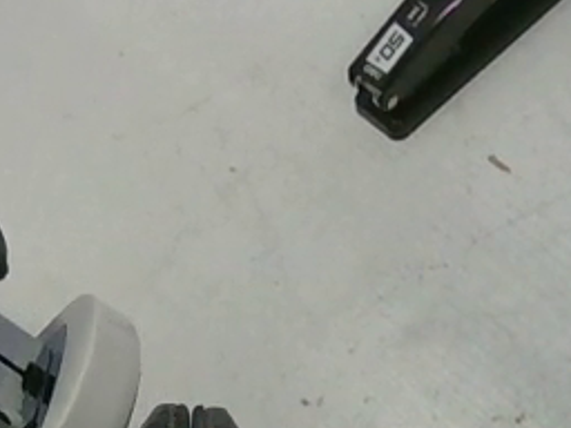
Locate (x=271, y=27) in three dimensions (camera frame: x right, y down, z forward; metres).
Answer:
(-0.008, -0.095, 0.468)

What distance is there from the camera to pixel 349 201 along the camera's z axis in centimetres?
40.4

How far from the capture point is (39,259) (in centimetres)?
44.2

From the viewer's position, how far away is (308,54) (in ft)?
1.481

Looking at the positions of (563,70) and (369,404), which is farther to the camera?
(563,70)

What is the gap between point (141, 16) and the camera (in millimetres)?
502

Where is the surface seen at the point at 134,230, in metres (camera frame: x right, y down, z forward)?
(-0.075, 0.009, 0.432)

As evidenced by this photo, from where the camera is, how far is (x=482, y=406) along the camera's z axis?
34.1 centimetres

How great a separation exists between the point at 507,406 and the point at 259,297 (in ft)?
0.383

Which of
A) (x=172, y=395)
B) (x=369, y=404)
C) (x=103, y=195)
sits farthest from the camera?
(x=103, y=195)

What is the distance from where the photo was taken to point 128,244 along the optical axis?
429 millimetres

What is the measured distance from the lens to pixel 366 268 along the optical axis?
0.385 metres

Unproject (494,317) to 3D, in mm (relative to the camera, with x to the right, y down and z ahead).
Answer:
(83, 42, 358)

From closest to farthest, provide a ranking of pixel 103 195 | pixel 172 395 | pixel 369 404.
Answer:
pixel 369 404
pixel 172 395
pixel 103 195

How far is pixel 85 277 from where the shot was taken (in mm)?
427

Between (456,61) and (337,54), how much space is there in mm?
61

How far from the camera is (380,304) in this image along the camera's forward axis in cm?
37.5

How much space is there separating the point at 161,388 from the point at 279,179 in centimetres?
11.3

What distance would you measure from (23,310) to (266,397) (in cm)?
14.0

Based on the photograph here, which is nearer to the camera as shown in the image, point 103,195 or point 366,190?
point 366,190

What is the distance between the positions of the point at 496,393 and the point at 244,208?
14.6 cm

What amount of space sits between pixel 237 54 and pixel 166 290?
0.134 metres
